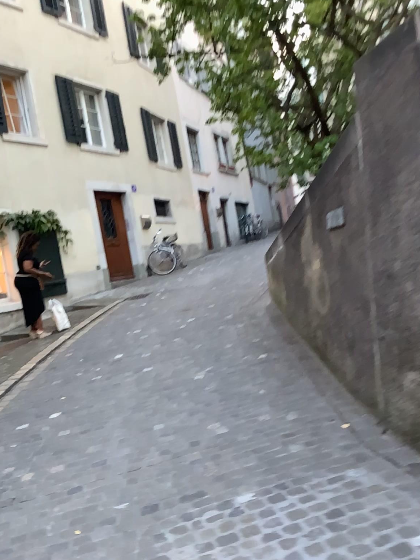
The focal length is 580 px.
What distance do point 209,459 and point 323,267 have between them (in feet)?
6.06

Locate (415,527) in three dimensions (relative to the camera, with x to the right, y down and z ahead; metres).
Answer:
(0.82, 0.99, 2.30)

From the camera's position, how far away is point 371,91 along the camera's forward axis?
3.12m

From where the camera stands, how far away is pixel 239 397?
4448mm

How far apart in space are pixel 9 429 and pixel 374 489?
337cm

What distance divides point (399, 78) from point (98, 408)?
3502 mm

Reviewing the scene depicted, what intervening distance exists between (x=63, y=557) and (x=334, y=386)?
2304mm

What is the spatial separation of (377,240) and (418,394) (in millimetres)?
890

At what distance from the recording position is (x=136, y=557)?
2531 mm

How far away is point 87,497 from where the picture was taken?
326 centimetres

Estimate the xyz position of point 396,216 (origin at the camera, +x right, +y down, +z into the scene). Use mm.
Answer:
(985, -338, 3022)

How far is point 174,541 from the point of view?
259 cm

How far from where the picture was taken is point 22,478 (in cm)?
378

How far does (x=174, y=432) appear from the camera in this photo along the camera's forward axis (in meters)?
3.99

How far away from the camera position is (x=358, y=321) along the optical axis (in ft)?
12.1

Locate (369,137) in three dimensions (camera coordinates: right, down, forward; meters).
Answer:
(0.89, -0.80, 3.20)

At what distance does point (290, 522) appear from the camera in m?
2.54
